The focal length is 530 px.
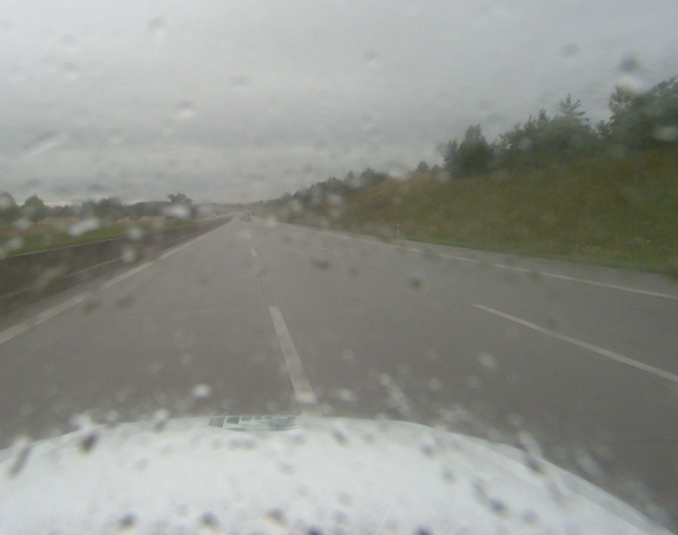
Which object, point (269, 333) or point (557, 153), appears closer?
point (269, 333)

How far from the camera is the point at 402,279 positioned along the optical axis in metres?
13.0

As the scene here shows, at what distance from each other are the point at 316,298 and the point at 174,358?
4507mm

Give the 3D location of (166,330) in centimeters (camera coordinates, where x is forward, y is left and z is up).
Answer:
(718, 243, -86)

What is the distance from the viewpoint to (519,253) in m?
22.0

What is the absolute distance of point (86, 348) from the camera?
595cm

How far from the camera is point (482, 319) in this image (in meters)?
8.37

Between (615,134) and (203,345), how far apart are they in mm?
41516

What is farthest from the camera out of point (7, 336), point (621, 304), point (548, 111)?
point (548, 111)

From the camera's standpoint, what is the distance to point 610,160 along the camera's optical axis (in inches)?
1406

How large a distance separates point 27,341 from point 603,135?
46.4 meters

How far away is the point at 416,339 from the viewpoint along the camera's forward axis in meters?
6.94

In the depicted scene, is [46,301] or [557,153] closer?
[46,301]

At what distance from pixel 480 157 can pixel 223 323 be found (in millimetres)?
56076

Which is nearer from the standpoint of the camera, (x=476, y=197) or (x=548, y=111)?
(x=476, y=197)

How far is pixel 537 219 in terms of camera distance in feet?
101

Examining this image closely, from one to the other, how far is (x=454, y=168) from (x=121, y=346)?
243ft

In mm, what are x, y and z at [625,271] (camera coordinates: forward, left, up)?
(15438, -7192, -3)

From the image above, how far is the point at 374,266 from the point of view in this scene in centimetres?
1629

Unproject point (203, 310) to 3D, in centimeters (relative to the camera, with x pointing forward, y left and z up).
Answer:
(864, 229, -71)

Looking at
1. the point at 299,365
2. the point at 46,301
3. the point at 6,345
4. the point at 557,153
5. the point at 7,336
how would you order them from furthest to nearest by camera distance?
the point at 557,153 → the point at 46,301 → the point at 7,336 → the point at 6,345 → the point at 299,365

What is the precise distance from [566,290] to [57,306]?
386 inches

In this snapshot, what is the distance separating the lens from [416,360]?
5.98 meters
